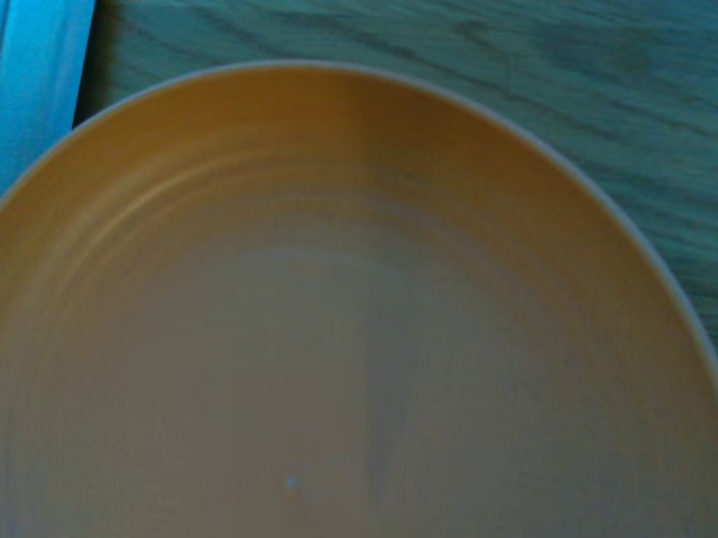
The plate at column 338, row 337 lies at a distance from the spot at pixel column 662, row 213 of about 9 cm.
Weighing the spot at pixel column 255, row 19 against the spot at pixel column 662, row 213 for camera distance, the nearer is the spot at pixel column 662, row 213.
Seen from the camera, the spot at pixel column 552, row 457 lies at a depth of 16 cm.
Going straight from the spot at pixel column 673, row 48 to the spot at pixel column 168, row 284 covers 14 cm.
